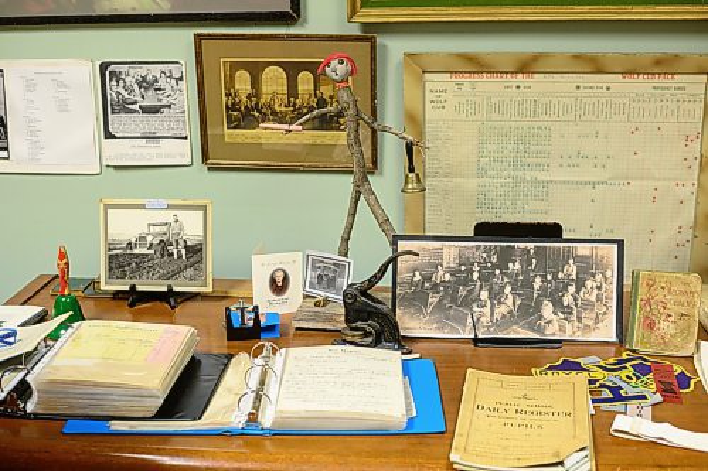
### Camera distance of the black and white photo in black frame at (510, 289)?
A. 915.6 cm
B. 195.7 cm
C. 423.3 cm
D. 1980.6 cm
B

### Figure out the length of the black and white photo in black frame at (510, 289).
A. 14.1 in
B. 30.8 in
A

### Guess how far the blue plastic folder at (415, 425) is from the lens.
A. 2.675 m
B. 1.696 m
B

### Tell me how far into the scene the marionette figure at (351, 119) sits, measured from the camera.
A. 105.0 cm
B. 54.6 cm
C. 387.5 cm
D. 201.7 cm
D

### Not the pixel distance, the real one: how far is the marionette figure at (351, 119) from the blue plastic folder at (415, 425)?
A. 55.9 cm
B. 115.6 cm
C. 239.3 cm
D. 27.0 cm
A

